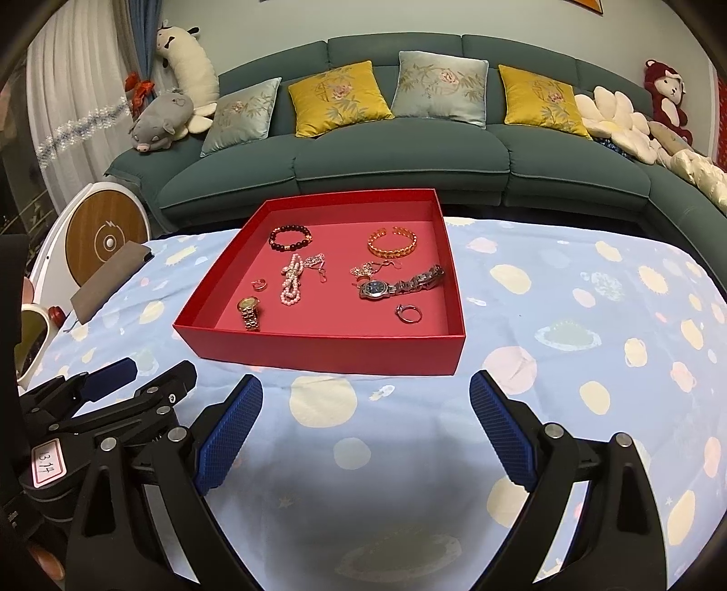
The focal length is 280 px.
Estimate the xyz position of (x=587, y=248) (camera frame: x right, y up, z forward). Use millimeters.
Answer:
(307, 63, 290)

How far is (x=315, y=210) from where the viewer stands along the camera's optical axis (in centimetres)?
37.4

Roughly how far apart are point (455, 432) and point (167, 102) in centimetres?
160.9

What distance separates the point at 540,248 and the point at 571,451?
12.47 inches

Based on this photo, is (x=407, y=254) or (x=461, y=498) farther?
(x=407, y=254)

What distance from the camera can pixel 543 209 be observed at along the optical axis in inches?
32.60

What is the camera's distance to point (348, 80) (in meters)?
0.972

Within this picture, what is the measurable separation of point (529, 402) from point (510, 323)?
7.9 cm

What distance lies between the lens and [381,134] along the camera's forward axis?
0.845m

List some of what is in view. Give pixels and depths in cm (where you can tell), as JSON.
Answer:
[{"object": "gold bangle", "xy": [391, 242]}, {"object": "silver watch", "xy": [374, 288], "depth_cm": 27.1}, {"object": "small ring", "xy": [409, 313]}, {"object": "pearl strand", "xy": [291, 283]}, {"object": "dark bead bracelet", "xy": [291, 239]}, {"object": "cloth-covered worktop", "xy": [567, 318], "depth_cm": 21.9}]

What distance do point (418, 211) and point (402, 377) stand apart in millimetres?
235

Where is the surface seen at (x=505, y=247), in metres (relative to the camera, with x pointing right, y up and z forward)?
(0.173, 0.058, 0.307)

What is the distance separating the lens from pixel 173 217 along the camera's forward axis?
1010 millimetres

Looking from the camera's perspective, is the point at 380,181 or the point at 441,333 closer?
the point at 441,333

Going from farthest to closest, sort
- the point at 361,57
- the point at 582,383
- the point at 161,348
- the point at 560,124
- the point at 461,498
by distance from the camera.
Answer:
1. the point at 361,57
2. the point at 560,124
3. the point at 161,348
4. the point at 582,383
5. the point at 461,498

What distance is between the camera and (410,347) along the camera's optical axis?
0.178 metres

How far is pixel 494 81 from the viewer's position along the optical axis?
2.989 ft

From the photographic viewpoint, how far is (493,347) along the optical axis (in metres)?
0.213
